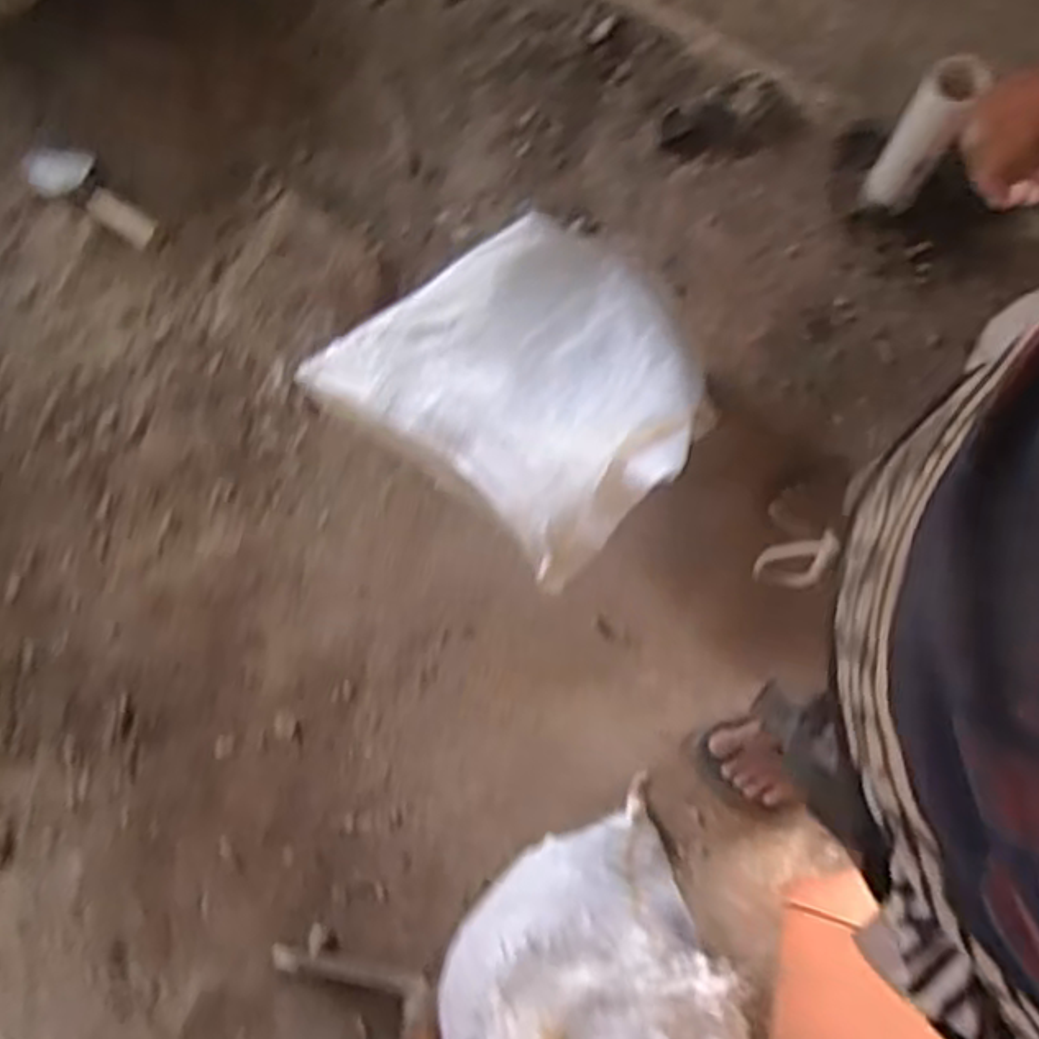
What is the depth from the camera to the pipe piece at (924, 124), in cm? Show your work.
Edge pixels: (971, 54), (877, 212)
Actual size across the view ≈ 23.1 cm
Size in pixels = √((971 - 877)² + (212 - 54)²) = 184 px
Focal length ≈ 1030 px
Distance = focal length × actual size / size in pixels = 1030 × 23.1 / 184 = 129.3 cm
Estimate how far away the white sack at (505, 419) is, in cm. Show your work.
Edge pixels: (359, 323), (595, 559)
Actual size across the view ≈ 35.8 cm
Size in pixels = √((595 - 359)² + (559 - 323)²) = 334 px
Distance = focal length × actual size / size in pixels = 1030 × 35.8 / 334 = 110.4 cm
